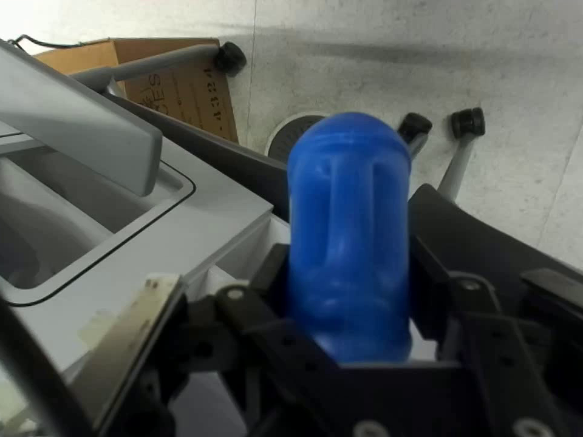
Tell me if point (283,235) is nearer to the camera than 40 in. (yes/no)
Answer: yes
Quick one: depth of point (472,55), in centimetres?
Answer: 80.4 cm
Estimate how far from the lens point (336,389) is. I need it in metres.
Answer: 0.079 m
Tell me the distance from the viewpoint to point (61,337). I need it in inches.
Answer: 9.5 in
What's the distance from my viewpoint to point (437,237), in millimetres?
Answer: 439 mm
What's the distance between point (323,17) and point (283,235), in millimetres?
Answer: 594 mm
